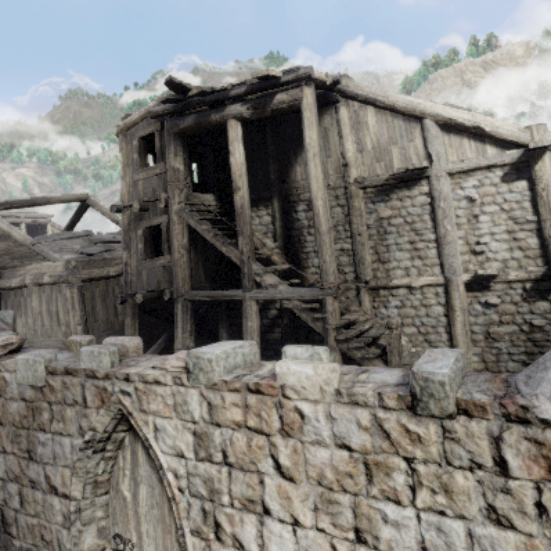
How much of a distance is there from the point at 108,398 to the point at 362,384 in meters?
3.39

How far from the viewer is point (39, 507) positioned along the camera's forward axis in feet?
22.3

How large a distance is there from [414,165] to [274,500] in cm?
907

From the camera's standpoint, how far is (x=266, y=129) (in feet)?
44.6

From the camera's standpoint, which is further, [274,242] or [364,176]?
[274,242]

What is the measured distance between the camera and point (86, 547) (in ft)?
20.8

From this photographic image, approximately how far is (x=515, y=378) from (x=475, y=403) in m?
0.45

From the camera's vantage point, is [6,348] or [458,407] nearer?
[458,407]

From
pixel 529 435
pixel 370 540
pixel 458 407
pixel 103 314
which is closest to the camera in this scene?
pixel 529 435

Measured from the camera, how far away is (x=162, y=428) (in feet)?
17.9

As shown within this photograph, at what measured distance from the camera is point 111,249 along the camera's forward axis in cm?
1913

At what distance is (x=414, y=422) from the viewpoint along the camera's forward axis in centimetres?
391

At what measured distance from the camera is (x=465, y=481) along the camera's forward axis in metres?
3.71

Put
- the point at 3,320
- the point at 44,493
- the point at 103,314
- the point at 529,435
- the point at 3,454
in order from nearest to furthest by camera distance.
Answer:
the point at 529,435 < the point at 44,493 < the point at 3,454 < the point at 3,320 < the point at 103,314

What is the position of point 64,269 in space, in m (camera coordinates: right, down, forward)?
(-7.81, -0.32, 16.85)

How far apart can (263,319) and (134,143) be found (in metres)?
6.90

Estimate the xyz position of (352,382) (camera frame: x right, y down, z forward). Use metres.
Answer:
(0.75, 1.01, 4.38)

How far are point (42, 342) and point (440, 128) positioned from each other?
16.1 meters

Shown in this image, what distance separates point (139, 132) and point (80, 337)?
867 cm

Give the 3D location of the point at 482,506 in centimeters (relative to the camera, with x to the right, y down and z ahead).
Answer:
(165, 181, 366)

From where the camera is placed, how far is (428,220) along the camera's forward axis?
38.1 feet

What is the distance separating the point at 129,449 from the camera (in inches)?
245

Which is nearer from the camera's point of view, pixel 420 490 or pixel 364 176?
pixel 420 490
